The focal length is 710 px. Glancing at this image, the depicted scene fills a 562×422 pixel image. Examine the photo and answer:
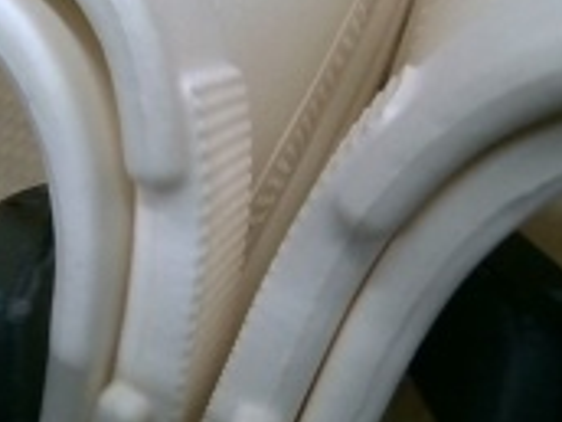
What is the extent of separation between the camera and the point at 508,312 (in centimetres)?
7.4

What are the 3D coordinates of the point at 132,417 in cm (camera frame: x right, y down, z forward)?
(-1.5, 2.1, 7.2)

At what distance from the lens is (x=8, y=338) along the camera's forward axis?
0.07 m

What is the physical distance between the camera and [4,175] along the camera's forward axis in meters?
0.16

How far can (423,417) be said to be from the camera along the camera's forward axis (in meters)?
0.13

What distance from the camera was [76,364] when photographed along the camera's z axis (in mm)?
70

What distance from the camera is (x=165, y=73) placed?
0.06 m

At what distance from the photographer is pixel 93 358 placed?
2.78 inches

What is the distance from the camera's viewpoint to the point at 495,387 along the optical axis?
0.07m

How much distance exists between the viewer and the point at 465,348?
8.0 centimetres
